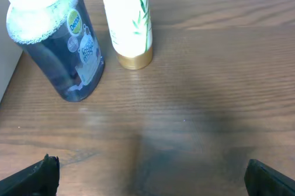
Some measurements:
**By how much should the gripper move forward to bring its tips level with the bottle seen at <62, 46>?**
~9.9 cm.

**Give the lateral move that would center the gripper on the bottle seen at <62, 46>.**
Left 7.8 cm.

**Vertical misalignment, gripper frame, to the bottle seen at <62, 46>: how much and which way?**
Up 4.8 cm.

